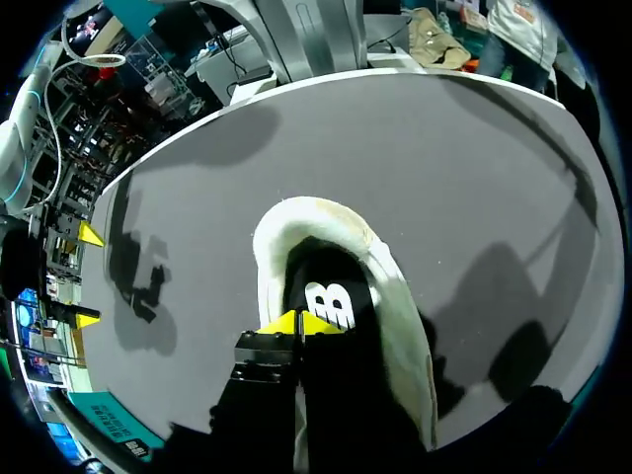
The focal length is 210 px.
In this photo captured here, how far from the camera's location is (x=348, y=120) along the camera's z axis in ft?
0.770

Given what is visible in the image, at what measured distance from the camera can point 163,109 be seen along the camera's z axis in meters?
1.868

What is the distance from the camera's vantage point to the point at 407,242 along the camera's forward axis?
0.174 meters

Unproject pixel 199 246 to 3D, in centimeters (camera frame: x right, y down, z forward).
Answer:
(-13.5, 1.2, 23.4)

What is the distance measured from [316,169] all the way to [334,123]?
7.6 centimetres

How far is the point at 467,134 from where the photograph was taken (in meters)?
0.186

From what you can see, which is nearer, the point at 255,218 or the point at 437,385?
the point at 437,385

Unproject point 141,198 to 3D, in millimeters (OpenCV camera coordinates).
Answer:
(-344, -77, 322)

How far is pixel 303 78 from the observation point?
1.746 feet

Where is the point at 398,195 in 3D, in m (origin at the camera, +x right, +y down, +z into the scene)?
(0.087, -0.041, 0.189)

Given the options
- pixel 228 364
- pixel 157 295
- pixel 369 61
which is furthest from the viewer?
pixel 369 61

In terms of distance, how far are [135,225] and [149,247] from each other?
92 mm

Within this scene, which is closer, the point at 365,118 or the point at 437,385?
the point at 437,385

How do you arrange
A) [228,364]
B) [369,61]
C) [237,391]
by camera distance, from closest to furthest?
[237,391]
[228,364]
[369,61]

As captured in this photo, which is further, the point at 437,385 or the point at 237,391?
the point at 437,385

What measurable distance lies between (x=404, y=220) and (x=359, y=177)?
64mm

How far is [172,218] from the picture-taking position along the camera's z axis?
26.7 centimetres

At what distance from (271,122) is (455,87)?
316 millimetres

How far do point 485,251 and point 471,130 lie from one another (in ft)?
0.538

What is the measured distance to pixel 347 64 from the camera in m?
0.475

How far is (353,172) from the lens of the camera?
0.209m

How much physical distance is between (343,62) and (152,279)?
2.333ft

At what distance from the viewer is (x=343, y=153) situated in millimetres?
220
